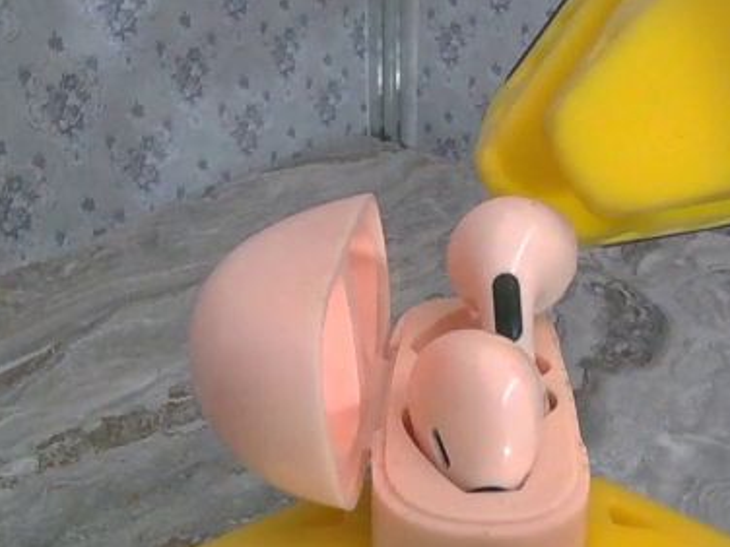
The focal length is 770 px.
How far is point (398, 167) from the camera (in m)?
0.757
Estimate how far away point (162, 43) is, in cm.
63.1
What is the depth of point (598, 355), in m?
0.482
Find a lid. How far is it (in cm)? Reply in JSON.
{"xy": [292, 313], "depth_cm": 6.8}
